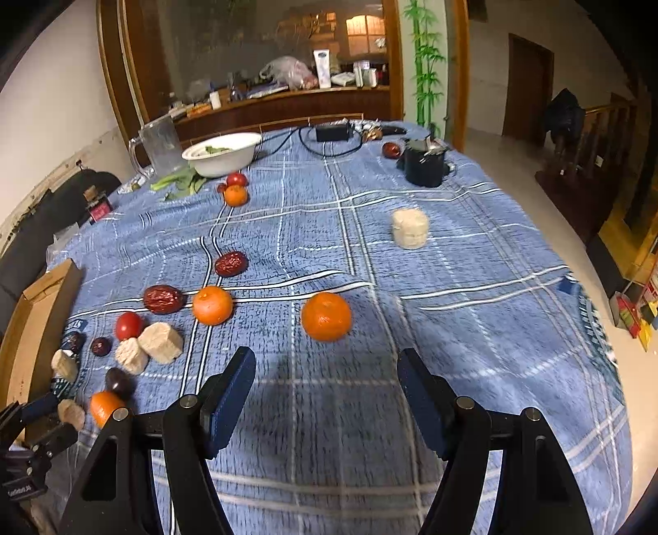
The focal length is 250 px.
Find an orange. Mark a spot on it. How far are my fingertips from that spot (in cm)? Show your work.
Where the fingertips would meet: at (326, 353), depth ≈ 12.9 cm
Orange: at (326, 316), depth ≈ 16.0 cm
Forward = object depth − fingertip depth = 16.0 − 12.9 = 3.1 cm
Right of the fingertips ≈ 0.0 cm
Down from the fingertips ≈ -1.6 cm
Straight-line distance = √(forward² + right² + down²) = √(3.1² + 0.0² + (-1.6)²) = 3.5 cm
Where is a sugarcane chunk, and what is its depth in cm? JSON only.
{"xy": [409, 227], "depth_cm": 20.9}
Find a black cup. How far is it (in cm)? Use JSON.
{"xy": [424, 165], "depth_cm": 28.2}
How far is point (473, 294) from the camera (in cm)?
18.1
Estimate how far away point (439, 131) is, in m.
0.861
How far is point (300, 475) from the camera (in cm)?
11.2
